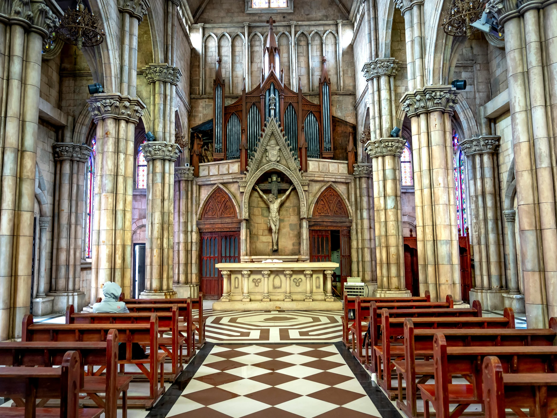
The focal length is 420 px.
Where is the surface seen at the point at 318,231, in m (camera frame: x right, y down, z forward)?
(1.86, 1.04, 19.68)

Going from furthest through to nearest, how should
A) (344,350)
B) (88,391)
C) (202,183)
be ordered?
(202,183)
(344,350)
(88,391)

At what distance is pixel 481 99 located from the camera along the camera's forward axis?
51.8ft

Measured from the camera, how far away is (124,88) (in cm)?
1145

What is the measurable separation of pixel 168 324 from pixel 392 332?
140 inches

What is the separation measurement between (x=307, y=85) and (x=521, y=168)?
17.2 metres

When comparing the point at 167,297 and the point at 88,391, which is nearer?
the point at 88,391

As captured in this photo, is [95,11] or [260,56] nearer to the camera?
[95,11]

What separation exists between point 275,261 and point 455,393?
12.4 meters

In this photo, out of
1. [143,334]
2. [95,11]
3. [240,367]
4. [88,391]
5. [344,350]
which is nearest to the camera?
[88,391]

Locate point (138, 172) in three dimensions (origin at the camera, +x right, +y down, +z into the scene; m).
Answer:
(-8.02, -2.06, 23.72)

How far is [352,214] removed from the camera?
20236 mm

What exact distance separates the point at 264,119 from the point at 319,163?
3543mm

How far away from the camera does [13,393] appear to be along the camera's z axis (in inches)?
116

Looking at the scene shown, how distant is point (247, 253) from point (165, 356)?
42.9ft

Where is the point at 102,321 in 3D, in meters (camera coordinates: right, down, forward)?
(-2.64, 1.69, 6.21)

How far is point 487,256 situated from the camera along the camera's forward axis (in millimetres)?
15172

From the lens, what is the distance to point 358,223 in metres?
20.2

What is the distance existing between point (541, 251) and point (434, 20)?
7.07 m

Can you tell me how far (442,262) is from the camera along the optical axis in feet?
35.4

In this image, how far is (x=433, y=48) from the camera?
11.2 m

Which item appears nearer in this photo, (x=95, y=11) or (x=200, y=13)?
(x=95, y=11)

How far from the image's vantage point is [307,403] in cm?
520
